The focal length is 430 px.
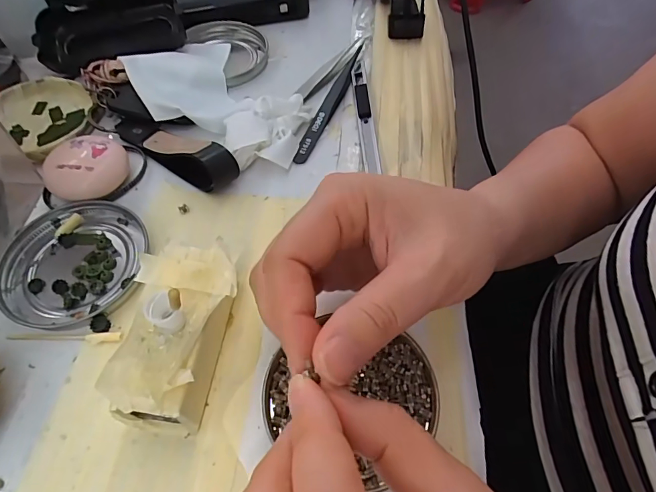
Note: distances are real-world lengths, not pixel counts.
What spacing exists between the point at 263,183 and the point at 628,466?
267 millimetres

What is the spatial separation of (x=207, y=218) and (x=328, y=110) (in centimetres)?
12.0

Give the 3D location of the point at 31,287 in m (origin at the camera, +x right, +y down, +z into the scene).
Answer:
(-0.164, 0.023, 0.239)

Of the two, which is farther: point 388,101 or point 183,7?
point 183,7

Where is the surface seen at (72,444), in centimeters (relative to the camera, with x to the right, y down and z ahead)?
(-11.7, 9.0, 20.0)

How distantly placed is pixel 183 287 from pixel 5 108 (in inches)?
9.41

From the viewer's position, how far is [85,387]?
0.21 meters

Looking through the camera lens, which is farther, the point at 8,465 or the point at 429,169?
the point at 429,169

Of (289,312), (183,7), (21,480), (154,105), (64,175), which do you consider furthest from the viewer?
(183,7)

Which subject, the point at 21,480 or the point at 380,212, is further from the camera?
the point at 21,480

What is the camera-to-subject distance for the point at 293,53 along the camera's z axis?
0.36m

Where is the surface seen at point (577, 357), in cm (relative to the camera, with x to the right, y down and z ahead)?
(16.2, 7.2, 27.7)

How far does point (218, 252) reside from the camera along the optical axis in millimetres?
213

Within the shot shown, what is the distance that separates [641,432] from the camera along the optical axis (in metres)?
0.20

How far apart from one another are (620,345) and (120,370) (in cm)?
23.9

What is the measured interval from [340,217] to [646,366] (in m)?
0.16

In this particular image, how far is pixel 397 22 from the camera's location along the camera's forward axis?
34.2cm

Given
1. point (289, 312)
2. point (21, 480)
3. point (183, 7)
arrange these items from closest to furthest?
point (289, 312), point (21, 480), point (183, 7)

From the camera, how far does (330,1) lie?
406mm

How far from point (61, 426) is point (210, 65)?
0.26m

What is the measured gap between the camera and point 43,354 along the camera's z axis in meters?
0.22

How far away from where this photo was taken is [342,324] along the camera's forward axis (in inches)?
5.50

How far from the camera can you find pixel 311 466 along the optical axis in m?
0.11
